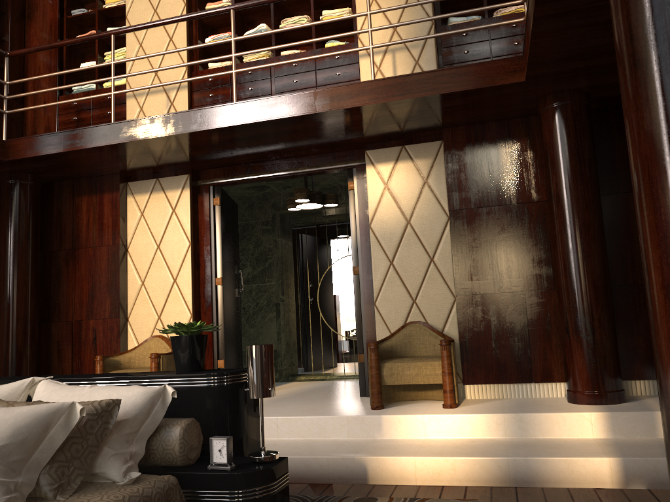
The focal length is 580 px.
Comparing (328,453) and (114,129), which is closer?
(328,453)

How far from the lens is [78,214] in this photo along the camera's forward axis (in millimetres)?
4967

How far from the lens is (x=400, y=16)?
177 inches

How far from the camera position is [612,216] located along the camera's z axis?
12.6 ft

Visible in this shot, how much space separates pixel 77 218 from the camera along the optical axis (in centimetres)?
496

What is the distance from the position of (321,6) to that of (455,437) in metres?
3.75

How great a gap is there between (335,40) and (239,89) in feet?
3.12

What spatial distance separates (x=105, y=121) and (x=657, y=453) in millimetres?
4830

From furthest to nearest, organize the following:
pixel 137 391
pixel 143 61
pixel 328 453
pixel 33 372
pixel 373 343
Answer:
1. pixel 143 61
2. pixel 33 372
3. pixel 373 343
4. pixel 328 453
5. pixel 137 391

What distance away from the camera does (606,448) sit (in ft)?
9.50

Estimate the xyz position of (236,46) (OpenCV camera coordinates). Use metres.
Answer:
(-0.85, -1.77, 5.01)

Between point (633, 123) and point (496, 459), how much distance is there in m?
1.86

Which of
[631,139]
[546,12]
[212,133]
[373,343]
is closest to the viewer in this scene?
[631,139]

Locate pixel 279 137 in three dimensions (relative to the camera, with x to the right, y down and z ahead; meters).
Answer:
(-0.41, -0.83, 4.22)

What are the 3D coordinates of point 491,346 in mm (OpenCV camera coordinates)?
(1067, 653, 3952)

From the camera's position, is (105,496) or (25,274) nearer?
(105,496)

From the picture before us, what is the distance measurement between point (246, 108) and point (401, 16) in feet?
5.00

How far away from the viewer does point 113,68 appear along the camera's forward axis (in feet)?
14.1

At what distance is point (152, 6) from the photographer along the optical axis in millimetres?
5137

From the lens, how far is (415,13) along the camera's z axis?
4.47 metres

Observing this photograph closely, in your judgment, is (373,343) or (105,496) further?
(373,343)

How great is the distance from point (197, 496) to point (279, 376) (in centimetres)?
428

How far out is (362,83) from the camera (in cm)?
373
